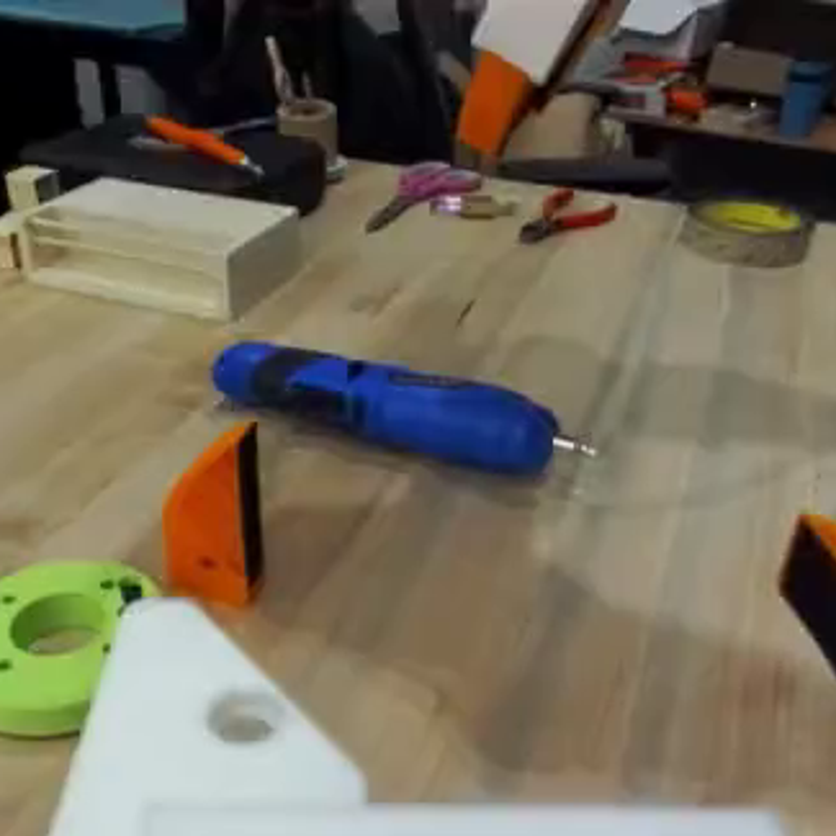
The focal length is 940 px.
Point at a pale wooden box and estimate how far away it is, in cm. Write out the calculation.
Location: (150, 245)
Endpoints: (18, 227), (290, 269)
Apparent size = sqrt((290 - 18)**2 + (269 - 227)**2) = 275 px
True size ~ 21.2 cm
Distance from the camera = focal length * true size / apparent size = 940 * 21.2 / 275 = 72.5 cm
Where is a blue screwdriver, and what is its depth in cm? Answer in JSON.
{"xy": [389, 410], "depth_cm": 51.0}
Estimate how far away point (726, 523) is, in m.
0.479
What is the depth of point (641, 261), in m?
0.789
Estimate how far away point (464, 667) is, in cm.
39.2
